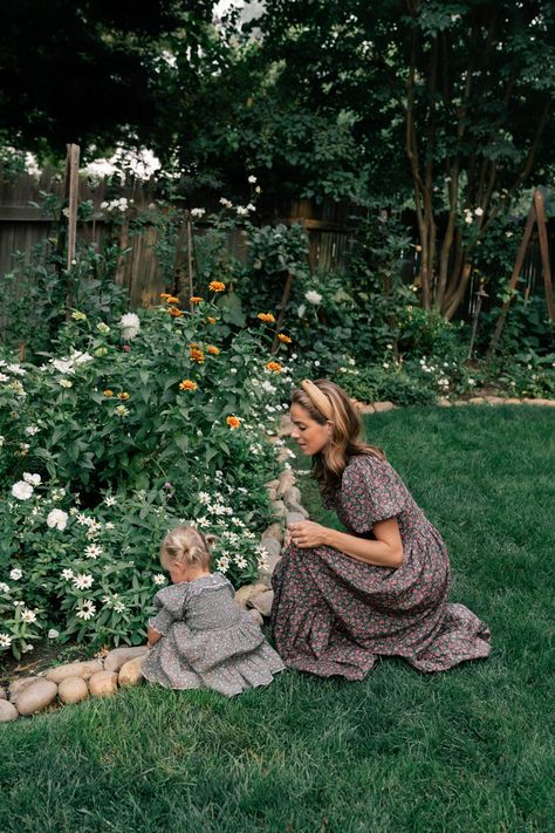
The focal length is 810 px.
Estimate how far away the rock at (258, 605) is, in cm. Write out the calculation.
Edge pixels: (265, 590), (265, 617)
Actual size ≈ 10.8 cm
Size in pixels = 617 − 590 = 27 px
Distance from the camera = focal length × actual size ÷ size in pixels = 810 × 10.8 ÷ 27 = 324.0 cm
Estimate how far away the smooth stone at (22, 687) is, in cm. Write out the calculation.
Edge pixels: (11, 702), (37, 676)
Actual size ≈ 11.8 cm
Size in pixels = √((37 − 11)² + (702 − 676)²) = 37 px
Distance from the camera = focal length × actual size ÷ size in pixels = 810 × 11.8 ÷ 37 = 258.3 cm
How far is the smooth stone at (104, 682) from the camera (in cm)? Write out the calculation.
Edge pixels: (87, 684), (117, 684)
Actual size ≈ 9.5 cm
Size in pixels = 117 − 87 = 30 px
Distance from the camera = focal length × actual size ÷ size in pixels = 810 × 9.5 ÷ 30 = 256.5 cm
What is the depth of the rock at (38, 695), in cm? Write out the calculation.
Edge pixels: (17, 711), (56, 684)
Actual size ≈ 14.8 cm
Size in pixels = √((56 − 17)² + (711 − 684)²) = 47 px
Distance from the camera = focal length × actual size ÷ size in pixels = 810 × 14.8 ÷ 47 = 255.1 cm
